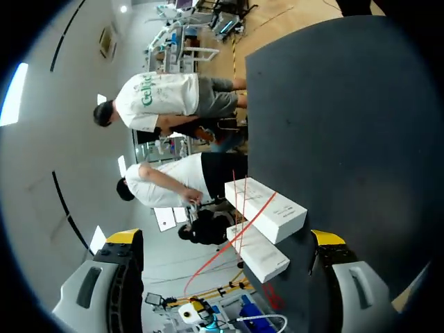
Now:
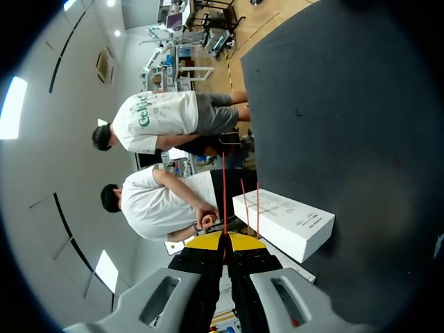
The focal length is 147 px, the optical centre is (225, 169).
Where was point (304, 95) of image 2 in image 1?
[296, 106]
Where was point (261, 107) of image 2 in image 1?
[258, 107]
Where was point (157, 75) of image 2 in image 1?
[160, 52]
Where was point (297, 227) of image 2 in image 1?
[274, 215]
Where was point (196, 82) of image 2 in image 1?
[200, 62]
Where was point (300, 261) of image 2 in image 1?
[274, 243]
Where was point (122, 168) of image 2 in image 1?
[118, 143]
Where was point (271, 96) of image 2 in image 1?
[268, 100]
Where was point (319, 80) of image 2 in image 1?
[311, 96]
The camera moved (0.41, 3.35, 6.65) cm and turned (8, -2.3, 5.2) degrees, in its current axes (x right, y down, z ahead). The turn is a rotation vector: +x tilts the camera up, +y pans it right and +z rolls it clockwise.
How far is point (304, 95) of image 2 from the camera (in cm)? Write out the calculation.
In image 1: (296, 106)
Lens distortion: too large to triangulate
Depth ~ 25.4 cm
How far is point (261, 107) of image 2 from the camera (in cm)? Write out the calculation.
In image 1: (258, 107)
Lens distortion: too large to triangulate
Depth ~ 39.3 cm
